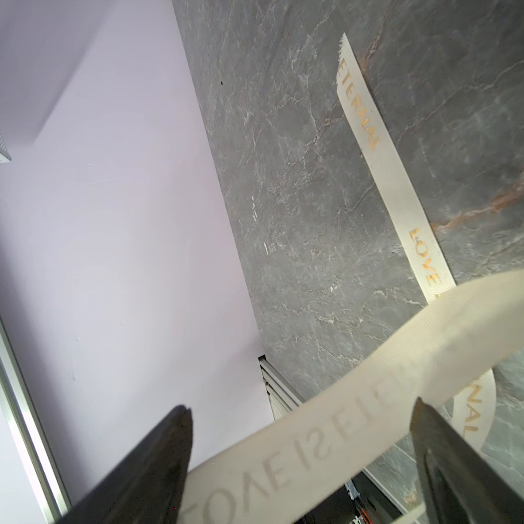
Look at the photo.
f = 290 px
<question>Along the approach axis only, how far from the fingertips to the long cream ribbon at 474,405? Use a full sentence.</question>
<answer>Measured along the approach axis, the fingertips are short of the long cream ribbon at 474,405 by 2 inches.</answer>
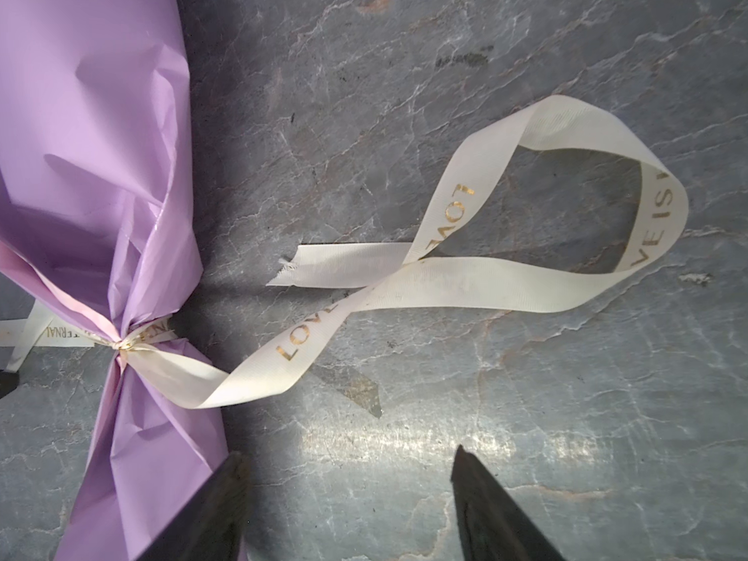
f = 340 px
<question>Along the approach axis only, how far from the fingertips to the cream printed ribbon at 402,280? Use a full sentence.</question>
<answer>Measured along the approach axis, the fingertips are short of the cream printed ribbon at 402,280 by 4 inches.</answer>
